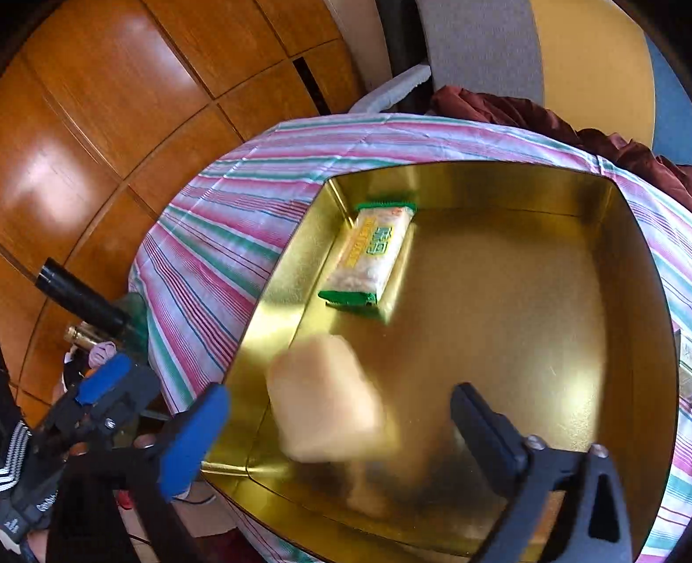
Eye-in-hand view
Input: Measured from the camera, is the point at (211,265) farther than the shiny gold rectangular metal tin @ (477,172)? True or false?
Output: true
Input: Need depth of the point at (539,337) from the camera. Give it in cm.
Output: 14.9 cm
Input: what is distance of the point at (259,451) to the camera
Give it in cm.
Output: 17.1 cm
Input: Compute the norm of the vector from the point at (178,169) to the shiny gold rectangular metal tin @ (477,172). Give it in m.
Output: 0.852 m
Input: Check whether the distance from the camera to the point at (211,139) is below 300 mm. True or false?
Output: false
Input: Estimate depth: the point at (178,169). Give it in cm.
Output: 69.3 cm
